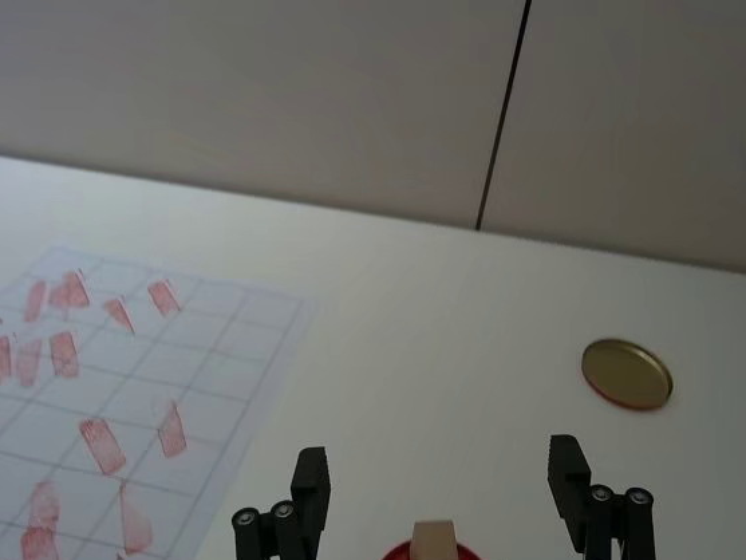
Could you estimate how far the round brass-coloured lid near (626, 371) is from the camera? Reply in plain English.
The camera is 37.2cm from the round brass-coloured lid near (626, 371).
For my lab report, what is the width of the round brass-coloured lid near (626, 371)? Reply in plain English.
My estimate is 6.5cm.
